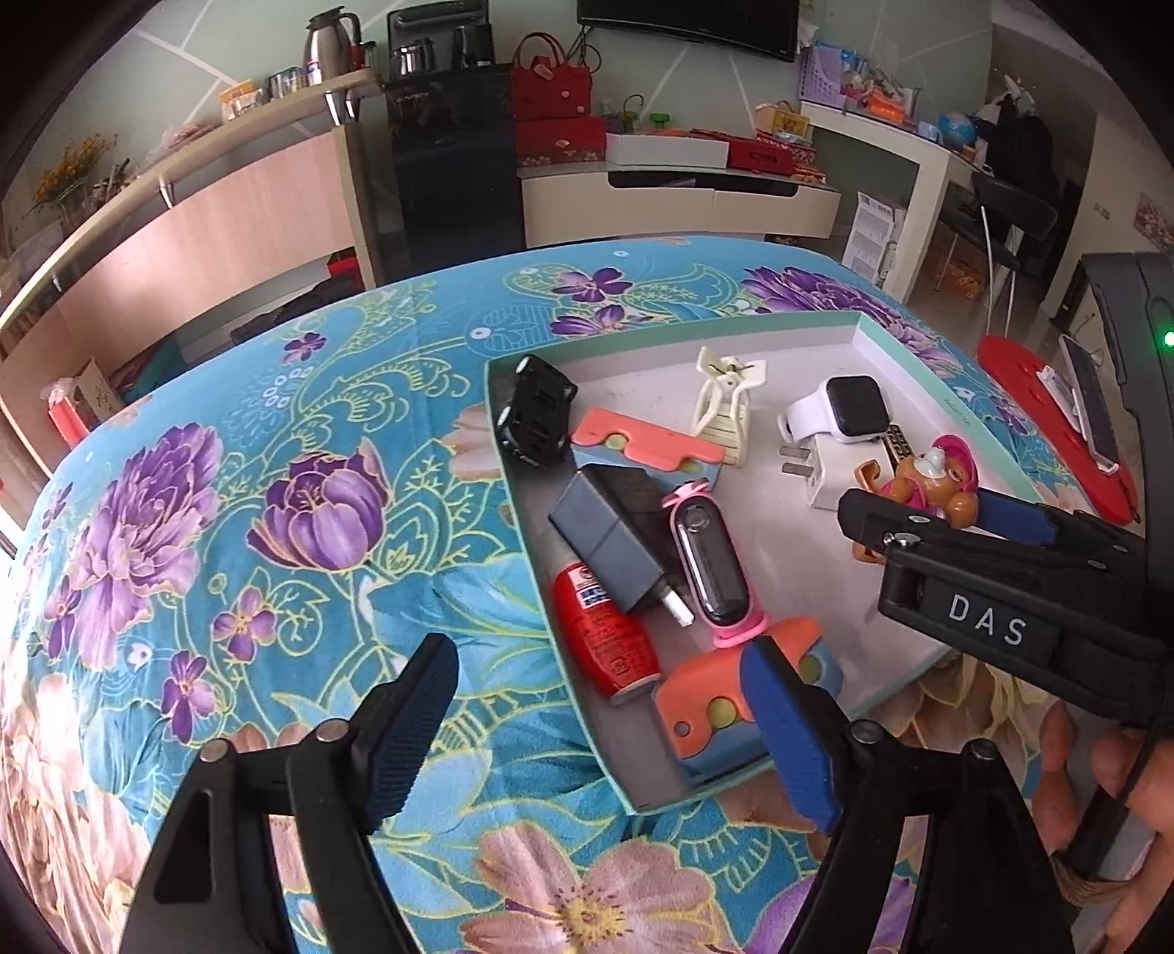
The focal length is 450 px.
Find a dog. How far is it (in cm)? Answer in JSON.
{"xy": [929, 485], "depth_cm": 14.9}
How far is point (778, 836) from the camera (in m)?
0.123
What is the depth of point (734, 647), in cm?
14.8
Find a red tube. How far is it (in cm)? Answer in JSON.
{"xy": [602, 624], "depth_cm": 15.5}
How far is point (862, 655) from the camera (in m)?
0.162
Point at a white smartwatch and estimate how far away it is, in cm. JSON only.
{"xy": [844, 412], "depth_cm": 18.8}
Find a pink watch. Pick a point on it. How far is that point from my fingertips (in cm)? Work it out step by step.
Where the fingertips would meet: pixel (594, 635), depth ≈ 13.1 cm
Pink watch: pixel (709, 566), depth ≈ 14.1 cm
Forward = object depth - fingertip depth = 14.1 - 13.1 = 1.0 cm
Right of the fingertips ≈ 3.7 cm
Down from the fingertips ≈ -1.9 cm
Straight-line distance = √(forward² + right² + down²) = √(1.0² + 3.7² + (-1.9)²) = 4.3 cm
